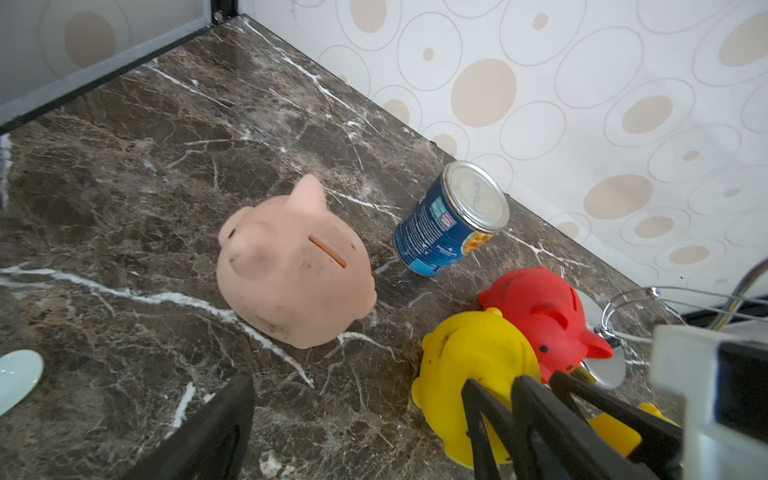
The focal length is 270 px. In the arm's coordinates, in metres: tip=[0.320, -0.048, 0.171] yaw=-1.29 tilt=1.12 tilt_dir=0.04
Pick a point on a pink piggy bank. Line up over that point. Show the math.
Pink piggy bank: pixel (291, 267)
Where the gripper would land: (290, 415)
Error right in the image ≈ -0.032 m
Error up in the image ≈ 0.070 m
Image right, in the arm's axes = (cos(yaw), sin(yaw)) = (cos(-1.29), sin(-1.29)) = (0.277, -0.961)
Image up, in the arm's axes = (-sin(yaw), cos(yaw)) = (0.961, 0.277)
Move = error right * image right + error up * image up = -0.032 * (0.277, -0.961) + 0.070 * (0.961, 0.277) = (0.058, 0.050) m
New position = tip + move = (0.320, -0.048) + (0.058, 0.050) = (0.378, 0.002) m
Distance to move = sqrt(0.058^2 + 0.050^2) = 0.077 m
Lined up before the move (within 0.02 m)? 0.077 >= 0.02, so no
